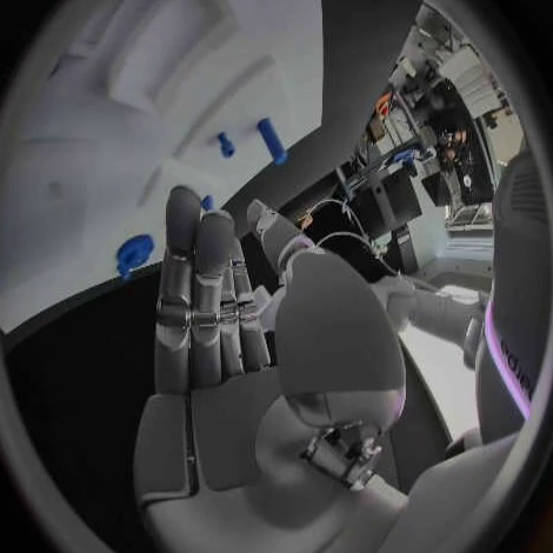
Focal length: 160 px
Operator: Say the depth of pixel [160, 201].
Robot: 15.2 centimeters
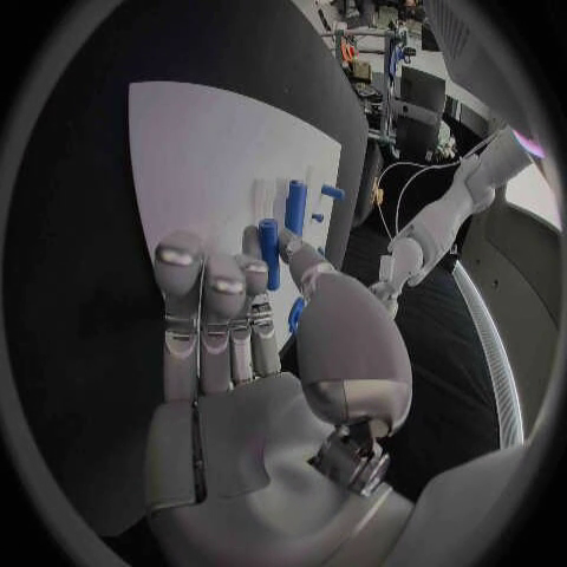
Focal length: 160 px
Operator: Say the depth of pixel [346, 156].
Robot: 37.0 centimeters
